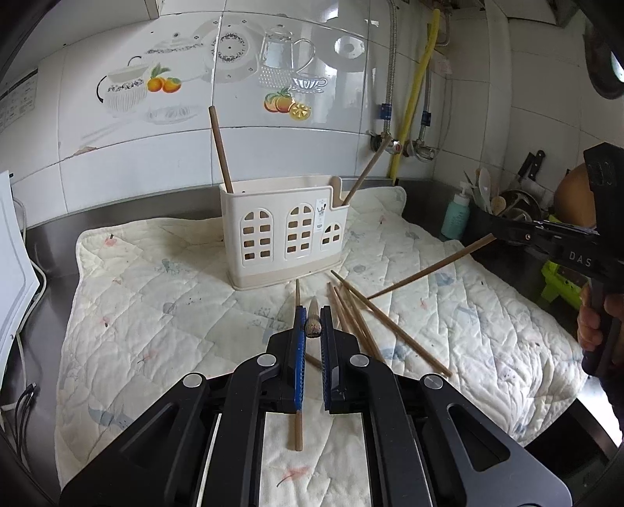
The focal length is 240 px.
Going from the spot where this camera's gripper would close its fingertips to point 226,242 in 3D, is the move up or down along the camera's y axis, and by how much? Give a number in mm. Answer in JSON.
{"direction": "up", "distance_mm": 49}

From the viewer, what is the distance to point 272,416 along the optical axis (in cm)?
17.9

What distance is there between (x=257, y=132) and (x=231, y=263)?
0.855 feet

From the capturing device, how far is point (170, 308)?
0.278 meters

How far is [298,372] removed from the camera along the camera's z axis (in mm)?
78

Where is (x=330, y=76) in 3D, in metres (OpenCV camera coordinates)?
(0.034, -0.372, 0.410)

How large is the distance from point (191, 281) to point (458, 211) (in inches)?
24.77

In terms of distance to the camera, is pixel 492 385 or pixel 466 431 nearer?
pixel 466 431

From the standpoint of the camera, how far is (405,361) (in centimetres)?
24.4

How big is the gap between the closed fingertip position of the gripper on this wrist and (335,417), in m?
0.131

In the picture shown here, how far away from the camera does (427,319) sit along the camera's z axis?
0.306 m

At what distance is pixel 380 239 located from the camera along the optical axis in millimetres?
519

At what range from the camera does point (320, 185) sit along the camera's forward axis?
39.2 centimetres

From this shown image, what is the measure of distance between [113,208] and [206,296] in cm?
25.8

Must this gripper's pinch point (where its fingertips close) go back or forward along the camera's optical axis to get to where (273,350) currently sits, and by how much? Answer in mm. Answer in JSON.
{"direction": "back", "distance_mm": 42}

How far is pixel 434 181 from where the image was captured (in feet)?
2.227

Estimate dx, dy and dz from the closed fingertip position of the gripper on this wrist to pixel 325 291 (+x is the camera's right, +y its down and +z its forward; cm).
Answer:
(1.6, 2.2, 21.8)

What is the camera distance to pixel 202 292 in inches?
12.41

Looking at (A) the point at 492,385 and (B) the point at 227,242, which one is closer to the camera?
(A) the point at 492,385

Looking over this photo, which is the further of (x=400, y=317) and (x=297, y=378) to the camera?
(x=400, y=317)

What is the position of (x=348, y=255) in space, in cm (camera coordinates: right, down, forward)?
(6.2, 0.6, 44.7)

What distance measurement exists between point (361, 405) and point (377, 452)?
24 millimetres

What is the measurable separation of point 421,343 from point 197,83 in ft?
1.765

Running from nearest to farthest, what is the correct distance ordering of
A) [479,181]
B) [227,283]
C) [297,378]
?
[297,378] < [227,283] < [479,181]

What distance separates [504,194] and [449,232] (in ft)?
0.832

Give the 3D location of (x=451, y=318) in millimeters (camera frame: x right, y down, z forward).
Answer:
(202, 98, 305)

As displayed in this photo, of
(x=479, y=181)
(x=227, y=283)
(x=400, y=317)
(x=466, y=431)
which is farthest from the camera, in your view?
(x=479, y=181)
